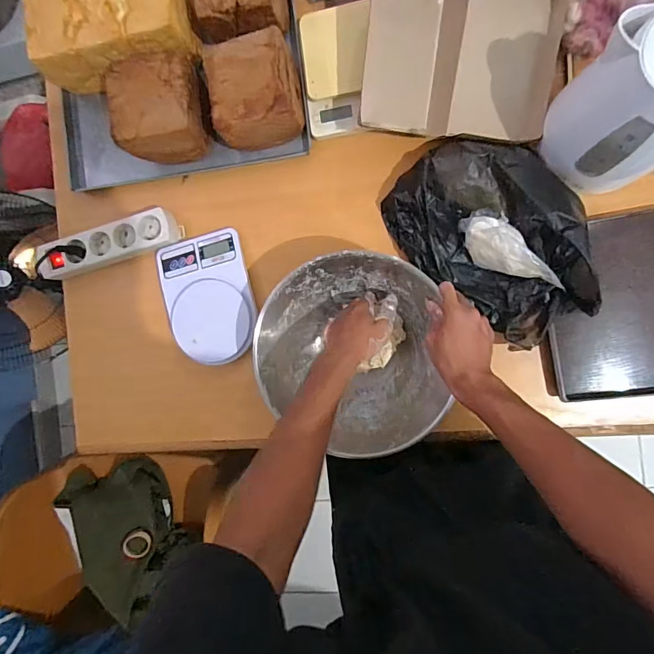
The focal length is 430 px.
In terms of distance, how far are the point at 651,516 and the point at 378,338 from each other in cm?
30.2

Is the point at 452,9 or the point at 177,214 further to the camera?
the point at 177,214

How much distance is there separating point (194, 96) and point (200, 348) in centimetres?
35.8

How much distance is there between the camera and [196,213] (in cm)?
68.1

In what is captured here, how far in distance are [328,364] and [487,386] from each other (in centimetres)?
17.5

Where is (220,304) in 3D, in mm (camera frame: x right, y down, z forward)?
(-160, -34, 637)

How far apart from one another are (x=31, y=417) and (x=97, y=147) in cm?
110.0

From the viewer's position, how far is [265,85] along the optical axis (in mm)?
549

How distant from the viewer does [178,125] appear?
566 mm

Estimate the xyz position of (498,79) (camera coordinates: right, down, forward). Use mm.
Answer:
(226, -330, 574)

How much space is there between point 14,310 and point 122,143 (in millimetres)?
791

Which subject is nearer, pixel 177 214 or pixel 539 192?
pixel 539 192

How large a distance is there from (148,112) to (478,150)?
44.0 centimetres

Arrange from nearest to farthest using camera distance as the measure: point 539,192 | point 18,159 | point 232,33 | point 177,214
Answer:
point 539,192 → point 232,33 → point 177,214 → point 18,159

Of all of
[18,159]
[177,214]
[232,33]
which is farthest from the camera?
[18,159]

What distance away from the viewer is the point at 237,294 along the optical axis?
63.5 cm

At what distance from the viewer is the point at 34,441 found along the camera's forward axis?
4.552ft

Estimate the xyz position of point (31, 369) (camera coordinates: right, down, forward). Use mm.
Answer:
(-961, 135, 1361)

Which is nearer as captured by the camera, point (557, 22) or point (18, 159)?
point (557, 22)

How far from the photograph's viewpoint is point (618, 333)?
60.9 centimetres

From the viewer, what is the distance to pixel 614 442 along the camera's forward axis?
1.273 metres

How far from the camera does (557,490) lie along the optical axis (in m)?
0.383

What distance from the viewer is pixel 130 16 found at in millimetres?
555
